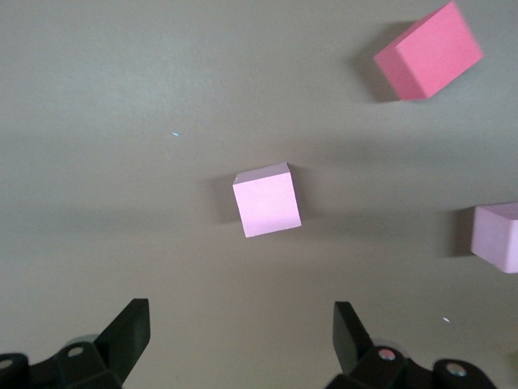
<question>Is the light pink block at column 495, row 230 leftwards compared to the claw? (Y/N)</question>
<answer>N</answer>
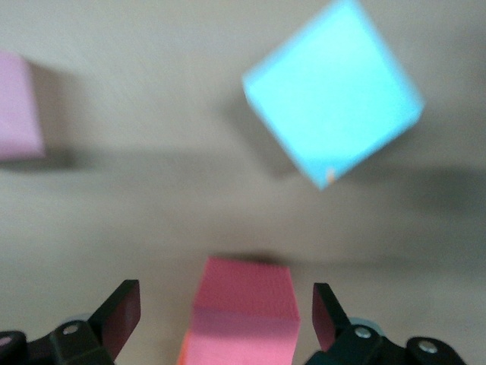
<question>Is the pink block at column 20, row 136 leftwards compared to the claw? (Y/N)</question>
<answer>Y</answer>
